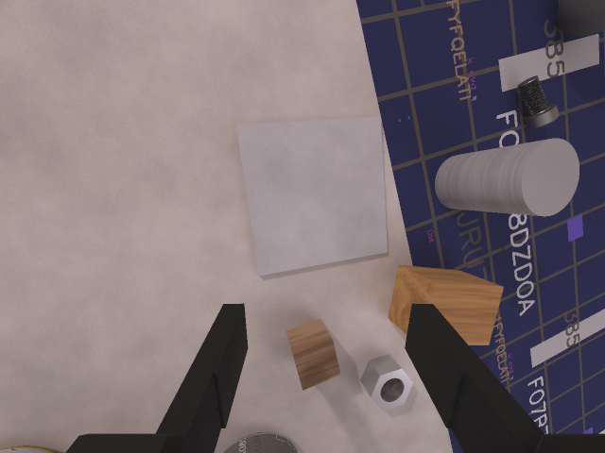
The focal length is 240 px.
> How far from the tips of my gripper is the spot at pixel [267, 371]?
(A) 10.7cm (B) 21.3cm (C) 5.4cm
(A)
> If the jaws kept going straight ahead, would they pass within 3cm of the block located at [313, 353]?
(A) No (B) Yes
(A)
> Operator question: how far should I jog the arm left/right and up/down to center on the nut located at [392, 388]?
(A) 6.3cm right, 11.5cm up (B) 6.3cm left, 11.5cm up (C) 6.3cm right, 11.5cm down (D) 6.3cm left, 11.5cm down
(C)
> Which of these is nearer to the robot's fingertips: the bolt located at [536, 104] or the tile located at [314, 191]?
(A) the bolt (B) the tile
(B)
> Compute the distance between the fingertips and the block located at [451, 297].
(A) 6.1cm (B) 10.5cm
(B)
